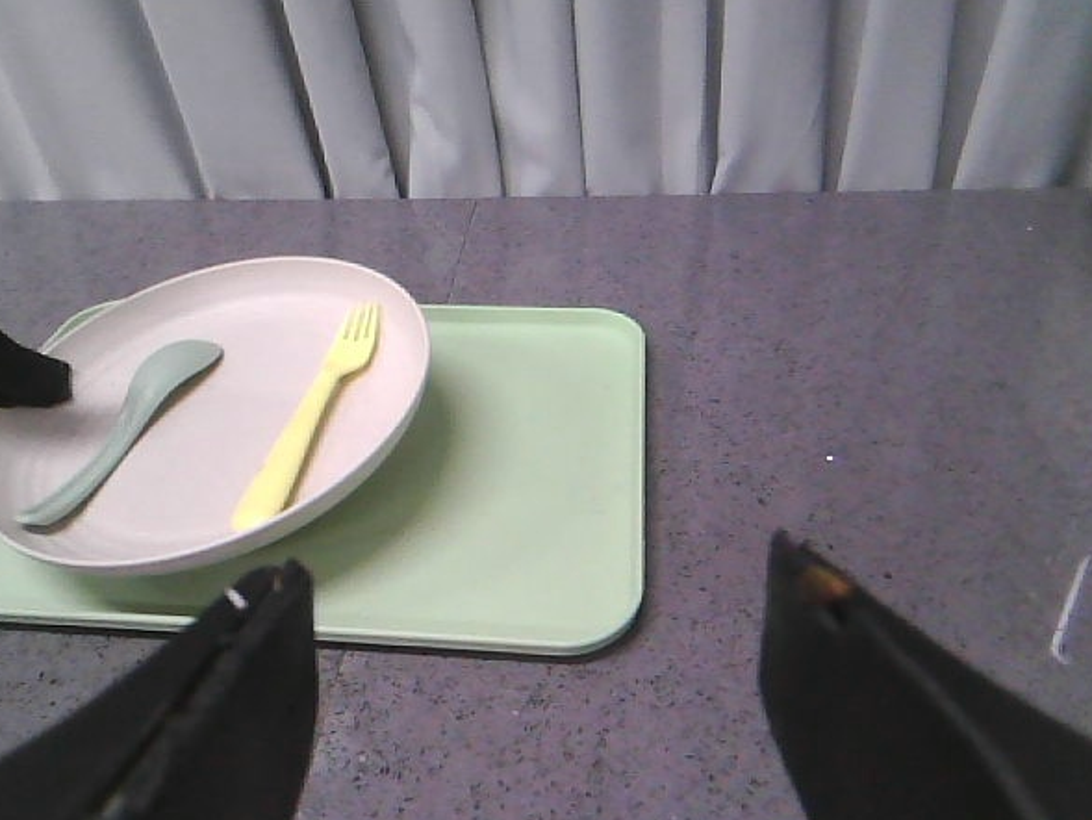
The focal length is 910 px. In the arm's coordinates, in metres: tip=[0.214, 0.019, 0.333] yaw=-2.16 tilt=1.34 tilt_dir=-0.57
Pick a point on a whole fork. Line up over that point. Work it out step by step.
Whole fork: at (355, 345)
Where the gripper would land: below the image
Offset right in the image ≈ -0.114 m
Offset up in the image ≈ 0.372 m
Image right, in the arm's axes = (cos(yaw), sin(yaw)) = (cos(-2.16), sin(-2.16)) = (-0.556, -0.831)
Image up, in the arm's axes = (-sin(yaw), cos(yaw)) = (0.831, -0.556)
Move = offset right · image right + offset up · image up = -0.114 · (-0.556, -0.831) + 0.372 · (0.831, -0.556) = (0.373, -0.112) m
Target = tip + move = (0.214, 0.019) + (0.373, -0.112) = (0.587, -0.093) m
Distance to move = √(0.373² + (-0.112)²) = 0.389 m
Lined up to begin with (within 0.02 m)? 0.389 ≥ 0.02, so no
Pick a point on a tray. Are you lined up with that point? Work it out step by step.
Tray: at (494, 537)
Where the gripper would land: below the image
Offset right in the image ≈ -0.034 m
Offset up in the image ≈ 0.241 m
Image right, in the arm's axes = (cos(yaw), sin(yaw)) = (cos(-2.16), sin(-2.16)) = (-0.556, -0.831)
Image up, in the arm's axes = (-sin(yaw), cos(yaw)) = (0.831, -0.556)
Move = offset right · image right + offset up · image up = -0.034 · (-0.556, -0.831) + 0.241 · (0.831, -0.556) = (0.219, -0.106) m
Target = tip + move = (0.214, 0.019) + (0.219, -0.106) = (0.433, -0.087) m
Distance to move = √(0.219² + (-0.106)²) = 0.243 m
Lined up (within 0.02 m)? 0.243 ≥ 0.02, so no
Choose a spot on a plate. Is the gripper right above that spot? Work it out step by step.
Plate: at (160, 512)
Where the gripper would land: below the image
Offset right in the image ≈ -0.199 m
Offset up in the image ≈ 0.262 m
Image right, in the arm's axes = (cos(yaw), sin(yaw)) = (cos(-2.16), sin(-2.16)) = (-0.556, -0.831)
Image up, in the arm's axes = (-sin(yaw), cos(yaw)) = (0.831, -0.556)
Move = offset right · image right + offset up · image up = -0.199 · (-0.556, -0.831) + 0.262 · (0.831, -0.556) = (0.328, 0.020) m
Target = tip + move = (0.214, 0.019) + (0.328, 0.020) = (0.542, 0.039) m
Distance to move = √(0.328² + 0.020²) = 0.329 m
Lined up (within 0.02 m)? 0.329 ≥ 0.02, so no
